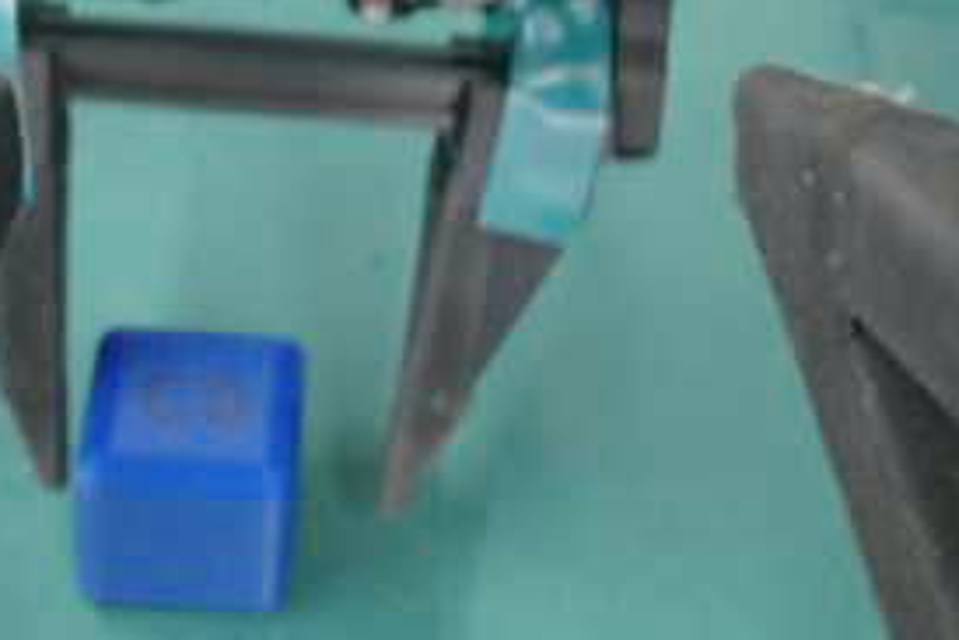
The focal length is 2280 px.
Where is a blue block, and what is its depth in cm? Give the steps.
Position in the image: (187, 484)
Edge pixels: (181, 608), (194, 332)
Apparent size = √((194 − 181)² + (608 − 332)²) = 276 px
Physical size ≈ 5.2 cm
Depth = focal length × physical size / apparent size = 2280 × 5.2 / 276 = 43.0 cm
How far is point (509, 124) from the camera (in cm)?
35.1
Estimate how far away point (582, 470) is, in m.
0.464
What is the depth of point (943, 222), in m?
0.116
